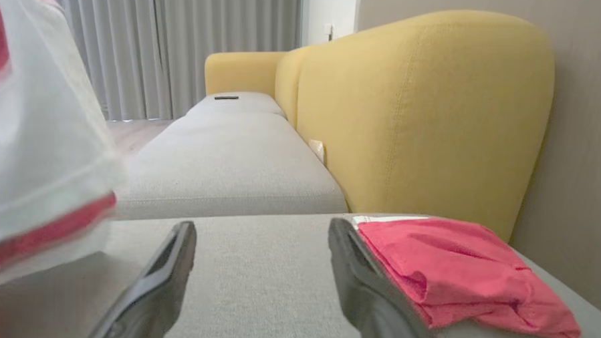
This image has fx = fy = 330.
Does the photo show a yellow backrest?
=> Yes.
Tell me the distance from the viewpoint to point (88, 23).
=> 338.0 cm.
Tell me by how much point (257, 62) is farther from the camera than point (461, 228).
=> 249.4 cm.
